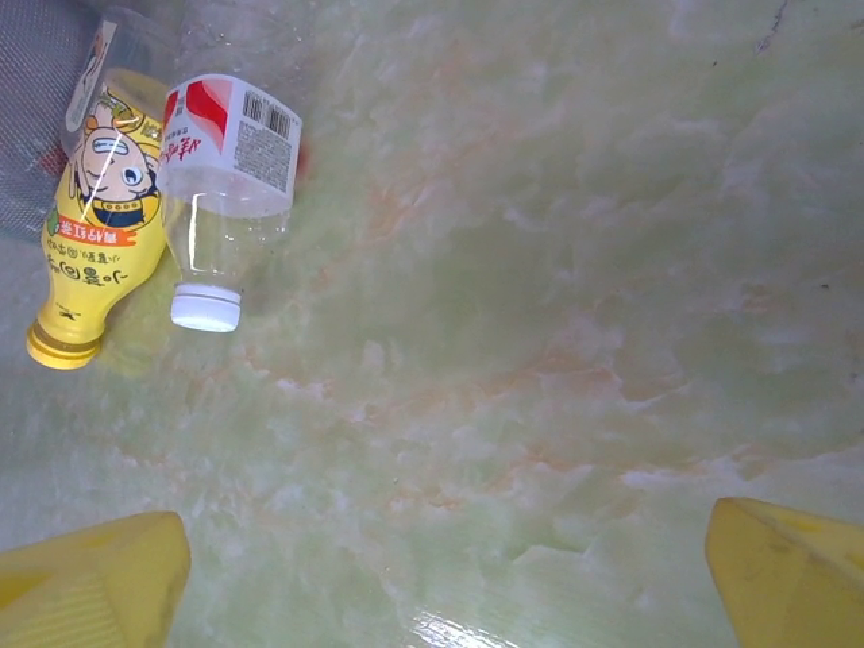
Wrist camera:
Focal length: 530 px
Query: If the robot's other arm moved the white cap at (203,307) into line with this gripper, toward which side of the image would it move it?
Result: right
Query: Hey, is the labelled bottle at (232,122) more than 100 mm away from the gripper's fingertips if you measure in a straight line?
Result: yep
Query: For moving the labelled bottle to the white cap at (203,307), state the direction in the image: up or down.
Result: down
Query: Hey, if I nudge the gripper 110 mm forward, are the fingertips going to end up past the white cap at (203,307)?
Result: nope
